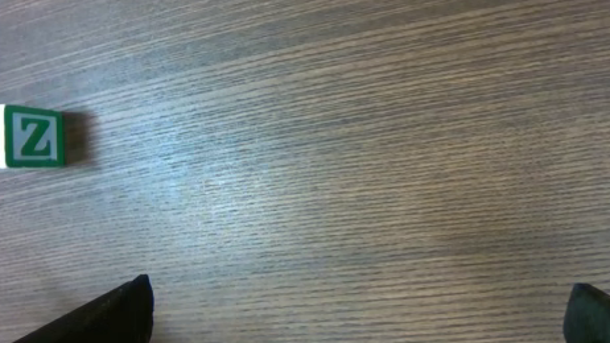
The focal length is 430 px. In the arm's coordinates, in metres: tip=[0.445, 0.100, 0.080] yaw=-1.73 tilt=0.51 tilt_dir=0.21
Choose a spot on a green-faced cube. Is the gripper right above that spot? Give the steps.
Green-faced cube: at (9, 135)
Where the gripper would land: (400, 238)
Error right in the image: about -0.177 m
Error up in the image: about 0.043 m
Image right, in the arm's axes = (cos(yaw), sin(yaw)) = (cos(-1.73), sin(-1.73)) = (-0.159, -0.987)
Image up, in the arm's axes = (-sin(yaw), cos(yaw)) = (0.987, -0.159)
Move = error right * image right + error up * image up = -0.177 * (-0.159, -0.987) + 0.043 * (0.987, -0.159) = (0.071, 0.168) m
Goal = tip + move = (0.445, 0.100) + (0.071, 0.168) = (0.516, 0.268) m
Distance to move = sqrt(0.071^2 + 0.168^2) = 0.182 m
Lined up (within 0.02 m)? 0.182 >= 0.02, so no
